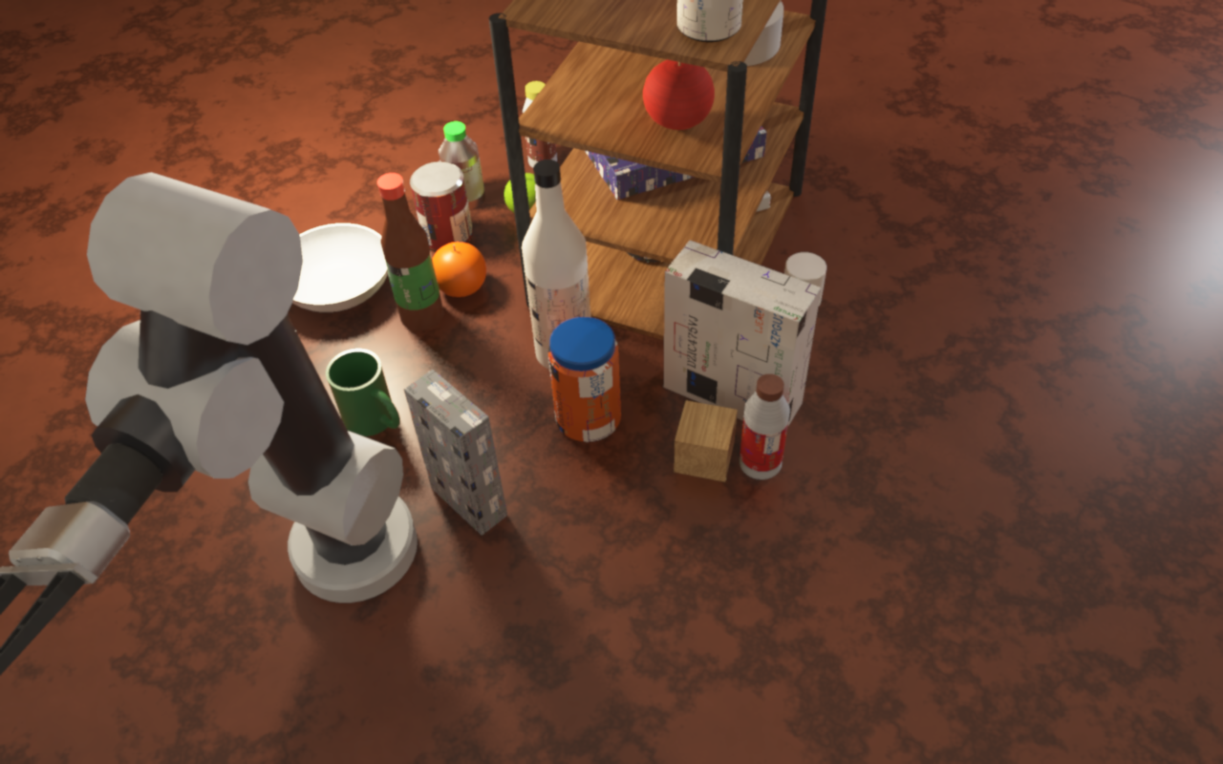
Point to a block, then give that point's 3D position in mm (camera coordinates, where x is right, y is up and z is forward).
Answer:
(705, 440), at (108, -68, 1217)

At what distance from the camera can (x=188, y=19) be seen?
6.465 ft

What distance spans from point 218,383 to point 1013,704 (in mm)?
819

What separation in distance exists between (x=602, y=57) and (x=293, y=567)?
717mm

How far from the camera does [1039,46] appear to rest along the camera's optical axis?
1.825m

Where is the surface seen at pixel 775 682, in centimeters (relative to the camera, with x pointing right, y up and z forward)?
(16.9, -30.9, 108.9)

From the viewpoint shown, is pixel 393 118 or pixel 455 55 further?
pixel 455 55

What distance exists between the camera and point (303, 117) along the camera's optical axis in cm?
175.7

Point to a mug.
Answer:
(364, 401)

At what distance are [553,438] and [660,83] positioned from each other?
1.445ft

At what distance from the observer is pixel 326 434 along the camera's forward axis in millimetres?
996

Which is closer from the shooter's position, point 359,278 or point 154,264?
point 154,264

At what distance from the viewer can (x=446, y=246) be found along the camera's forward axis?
4.719ft

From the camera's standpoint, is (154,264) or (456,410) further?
(456,410)

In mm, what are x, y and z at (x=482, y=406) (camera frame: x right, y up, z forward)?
(-164, -31, 1341)

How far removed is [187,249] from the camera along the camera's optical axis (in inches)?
30.05

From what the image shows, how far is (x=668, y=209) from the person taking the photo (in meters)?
1.348

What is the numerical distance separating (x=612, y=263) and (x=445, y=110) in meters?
0.478

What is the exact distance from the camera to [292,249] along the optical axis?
0.834 m
